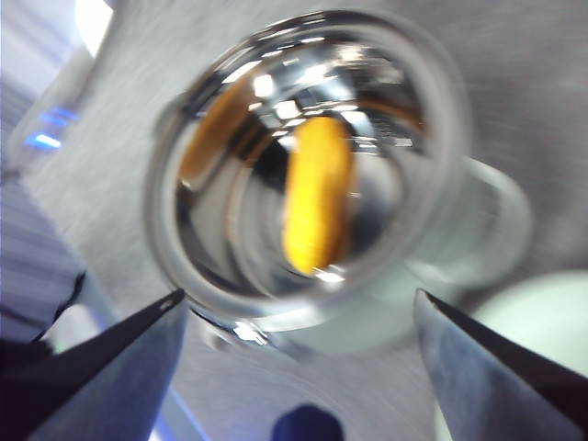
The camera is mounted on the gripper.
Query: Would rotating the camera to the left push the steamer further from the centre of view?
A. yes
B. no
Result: B.
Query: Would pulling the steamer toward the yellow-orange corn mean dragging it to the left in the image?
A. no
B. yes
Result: A.
